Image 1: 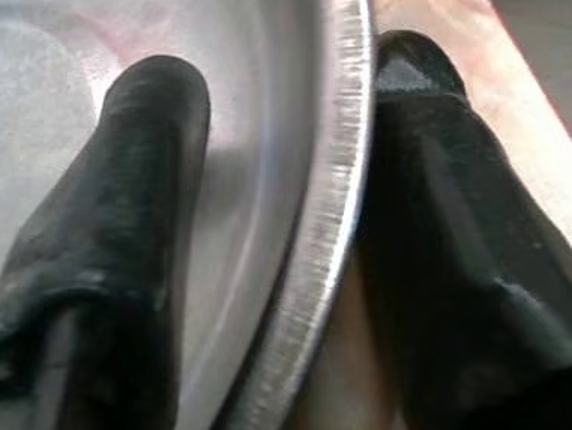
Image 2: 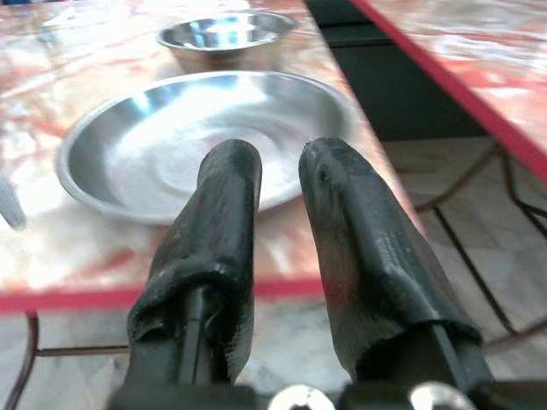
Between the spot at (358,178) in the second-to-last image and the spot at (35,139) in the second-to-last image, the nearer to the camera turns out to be the spot at (358,178) in the second-to-last image.
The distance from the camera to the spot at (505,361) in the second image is 86cm.
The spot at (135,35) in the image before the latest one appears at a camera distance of 12cm.
